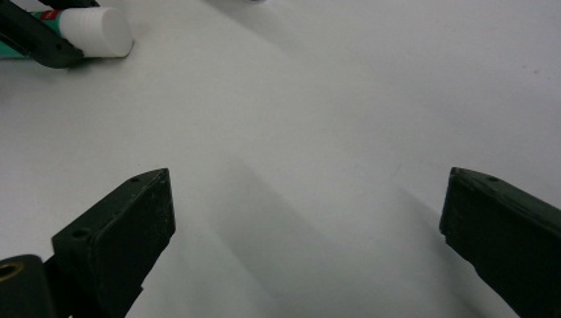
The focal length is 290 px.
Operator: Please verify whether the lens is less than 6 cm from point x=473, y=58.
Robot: No
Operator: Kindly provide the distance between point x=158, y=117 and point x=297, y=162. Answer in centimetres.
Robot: Straight line: 7.6 cm.
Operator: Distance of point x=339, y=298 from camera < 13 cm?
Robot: Yes
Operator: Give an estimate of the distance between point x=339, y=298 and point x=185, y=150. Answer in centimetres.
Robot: Somewhere around 9.1 cm.
